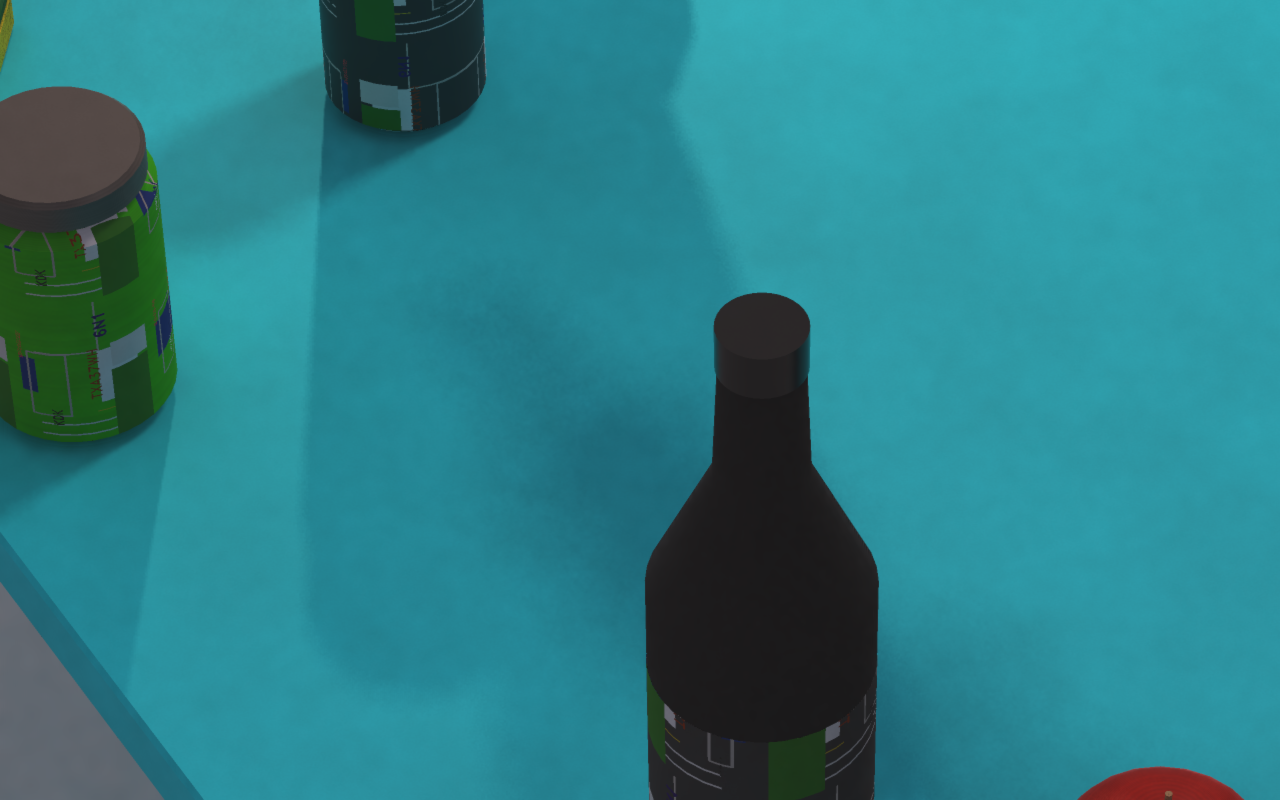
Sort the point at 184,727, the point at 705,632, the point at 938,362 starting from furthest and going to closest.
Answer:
1. the point at 938,362
2. the point at 184,727
3. the point at 705,632

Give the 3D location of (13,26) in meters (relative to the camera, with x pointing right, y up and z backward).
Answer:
(-0.259, 0.154, -2.264)

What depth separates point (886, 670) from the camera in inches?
78.76

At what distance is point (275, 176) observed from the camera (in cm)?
219.6

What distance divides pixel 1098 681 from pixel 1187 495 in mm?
102

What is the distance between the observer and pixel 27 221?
2007 mm

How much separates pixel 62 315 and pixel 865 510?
0.309 m

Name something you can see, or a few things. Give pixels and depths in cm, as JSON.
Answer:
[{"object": "bottle", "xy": [761, 595], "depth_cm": 174.1}]

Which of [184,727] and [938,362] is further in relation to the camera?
[938,362]

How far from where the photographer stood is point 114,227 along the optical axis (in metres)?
2.019

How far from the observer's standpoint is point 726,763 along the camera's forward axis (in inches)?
70.31

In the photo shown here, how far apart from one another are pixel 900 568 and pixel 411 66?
308mm

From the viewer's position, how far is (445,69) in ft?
7.184

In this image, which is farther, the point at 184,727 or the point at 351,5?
the point at 351,5

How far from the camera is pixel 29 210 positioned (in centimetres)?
200.3

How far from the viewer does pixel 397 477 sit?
2.075m

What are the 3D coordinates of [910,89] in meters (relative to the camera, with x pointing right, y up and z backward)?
(0.110, 0.126, -2.228)

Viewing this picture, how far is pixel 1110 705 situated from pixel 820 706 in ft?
0.800
